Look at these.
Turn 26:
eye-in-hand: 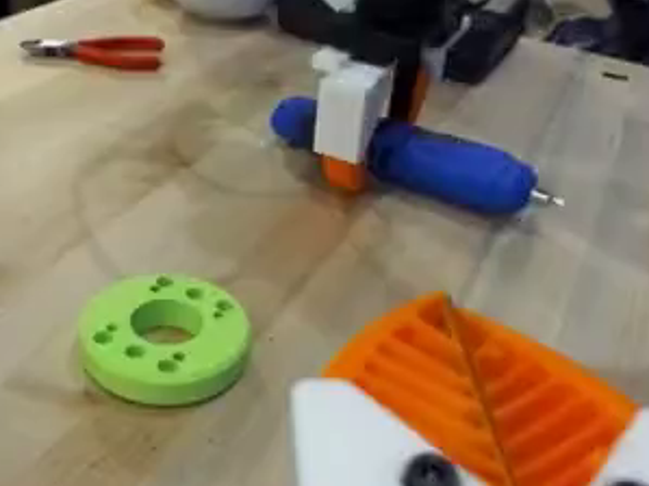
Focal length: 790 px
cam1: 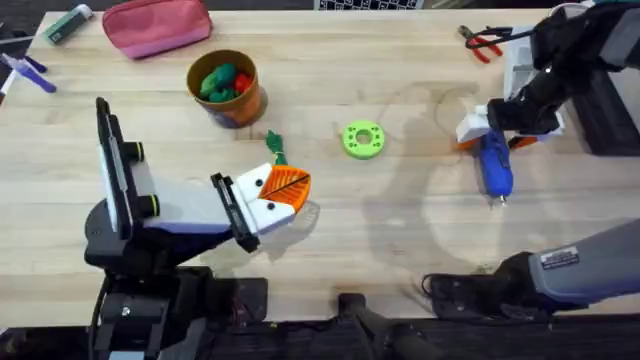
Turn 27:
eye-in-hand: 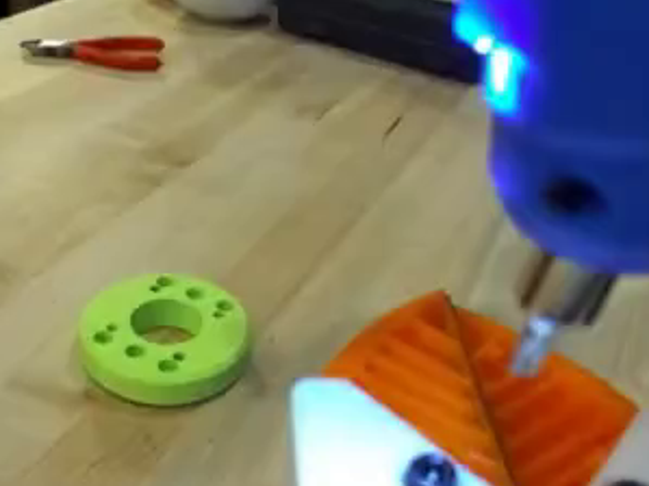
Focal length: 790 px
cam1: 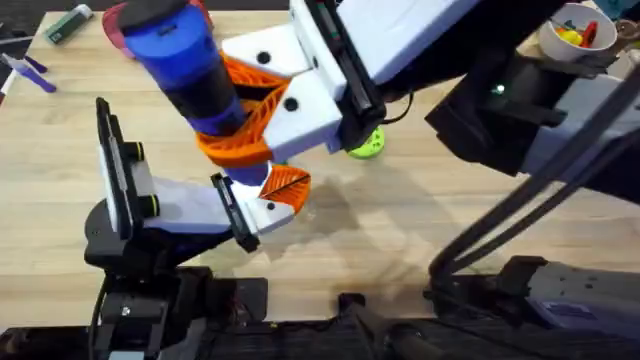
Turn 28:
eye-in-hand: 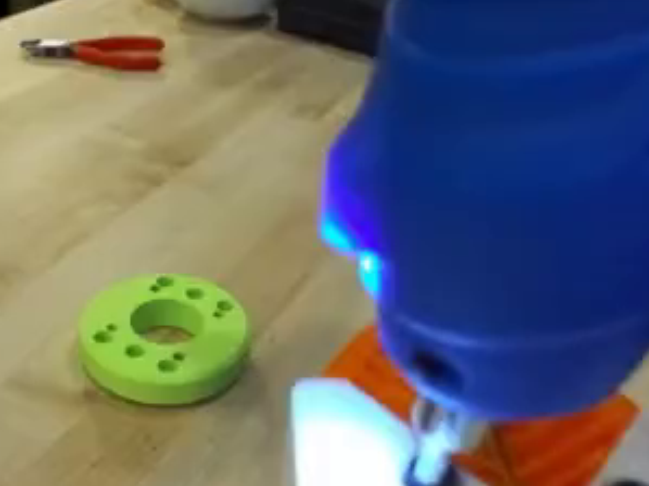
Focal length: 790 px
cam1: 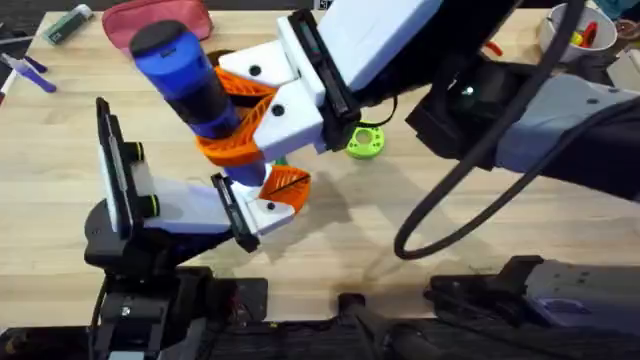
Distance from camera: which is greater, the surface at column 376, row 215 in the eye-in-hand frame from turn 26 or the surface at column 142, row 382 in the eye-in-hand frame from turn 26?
surface at column 376, row 215 in the eye-in-hand frame from turn 26
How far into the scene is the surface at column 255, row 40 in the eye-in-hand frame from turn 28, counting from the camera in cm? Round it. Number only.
85
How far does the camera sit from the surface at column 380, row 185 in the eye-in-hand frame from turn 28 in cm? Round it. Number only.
11
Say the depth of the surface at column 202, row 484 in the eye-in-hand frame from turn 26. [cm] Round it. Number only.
35
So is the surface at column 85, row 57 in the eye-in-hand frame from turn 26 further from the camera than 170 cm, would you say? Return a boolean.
False
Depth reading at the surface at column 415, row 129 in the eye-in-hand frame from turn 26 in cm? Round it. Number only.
60
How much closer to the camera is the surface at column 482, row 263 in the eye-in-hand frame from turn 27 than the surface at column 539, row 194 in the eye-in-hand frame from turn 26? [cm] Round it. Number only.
9
